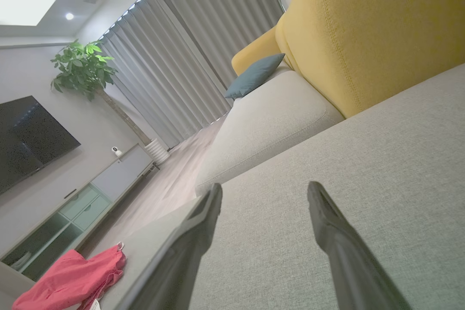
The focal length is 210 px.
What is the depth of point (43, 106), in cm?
236.2
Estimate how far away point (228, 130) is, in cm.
98.1
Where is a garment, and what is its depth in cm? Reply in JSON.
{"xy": [78, 278], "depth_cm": 42.9}
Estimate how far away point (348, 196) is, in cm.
25.6
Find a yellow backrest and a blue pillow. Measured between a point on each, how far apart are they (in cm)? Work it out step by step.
Yellow backrest: pixel (365, 48), depth: about 45.7 cm
Blue pillow: pixel (250, 80), depth: about 162.7 cm
Offset across the image: about 53.8 cm
Depth offset = 162.7 - 45.7 = 117.0 cm
Straight-line distance = sqrt(offset across the image^2 + depth offset^2) = sqrt(53.8^2 + 117.0^2) = 128.8 cm
